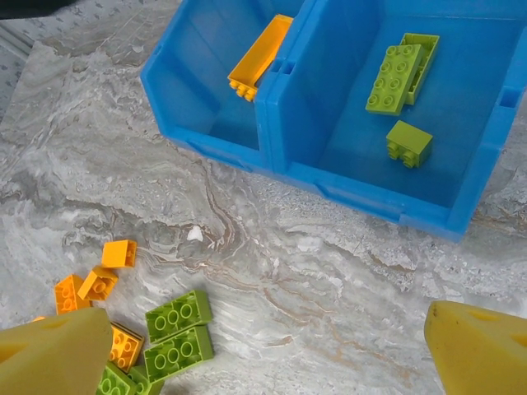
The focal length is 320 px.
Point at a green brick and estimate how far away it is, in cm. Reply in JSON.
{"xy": [189, 310], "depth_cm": 32.2}
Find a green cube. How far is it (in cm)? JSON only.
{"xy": [187, 349], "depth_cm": 30.6}
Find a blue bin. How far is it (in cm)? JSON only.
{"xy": [308, 133], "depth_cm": 28.9}
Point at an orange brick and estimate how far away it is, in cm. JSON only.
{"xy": [68, 302], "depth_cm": 38.2}
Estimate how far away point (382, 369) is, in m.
0.251
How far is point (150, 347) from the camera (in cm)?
31.5
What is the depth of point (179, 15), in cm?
32.1
